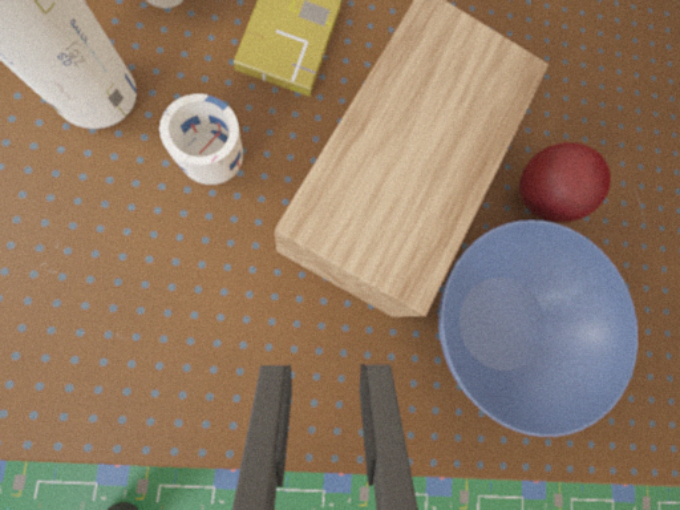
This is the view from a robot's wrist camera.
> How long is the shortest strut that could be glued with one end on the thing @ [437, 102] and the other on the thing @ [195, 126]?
0.052 m
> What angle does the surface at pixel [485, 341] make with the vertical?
90 deg
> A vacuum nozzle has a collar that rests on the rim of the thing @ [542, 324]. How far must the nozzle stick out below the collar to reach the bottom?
0.045 m
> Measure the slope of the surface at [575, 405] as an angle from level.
63 deg
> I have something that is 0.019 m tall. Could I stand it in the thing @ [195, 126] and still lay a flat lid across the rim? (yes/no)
yes
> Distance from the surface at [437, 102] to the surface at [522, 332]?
0.174 m
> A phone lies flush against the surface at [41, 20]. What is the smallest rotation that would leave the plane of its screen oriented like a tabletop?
90 deg
